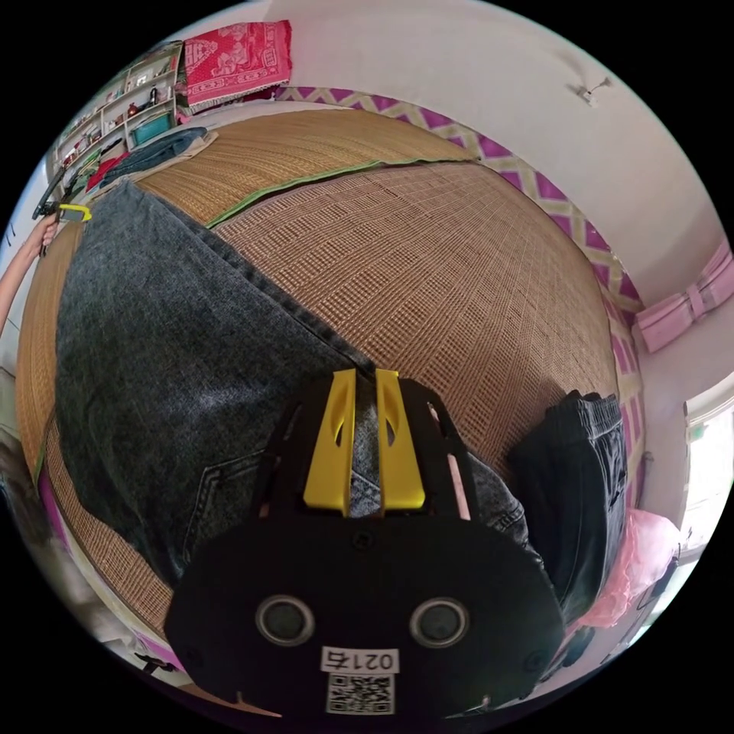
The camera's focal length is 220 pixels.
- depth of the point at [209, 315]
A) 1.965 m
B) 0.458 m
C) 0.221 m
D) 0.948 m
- C
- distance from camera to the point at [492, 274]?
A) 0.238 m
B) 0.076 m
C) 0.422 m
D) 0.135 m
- C
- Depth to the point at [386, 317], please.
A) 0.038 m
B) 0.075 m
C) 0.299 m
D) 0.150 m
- C
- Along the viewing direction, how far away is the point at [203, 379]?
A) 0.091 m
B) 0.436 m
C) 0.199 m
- C
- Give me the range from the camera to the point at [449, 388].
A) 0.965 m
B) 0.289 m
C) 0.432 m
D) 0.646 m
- B
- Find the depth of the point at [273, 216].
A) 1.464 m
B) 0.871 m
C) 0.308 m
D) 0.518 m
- C
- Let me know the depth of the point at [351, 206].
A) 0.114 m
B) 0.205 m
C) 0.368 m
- C
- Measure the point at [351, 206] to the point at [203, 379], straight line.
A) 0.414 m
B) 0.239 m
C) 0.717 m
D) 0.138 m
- A
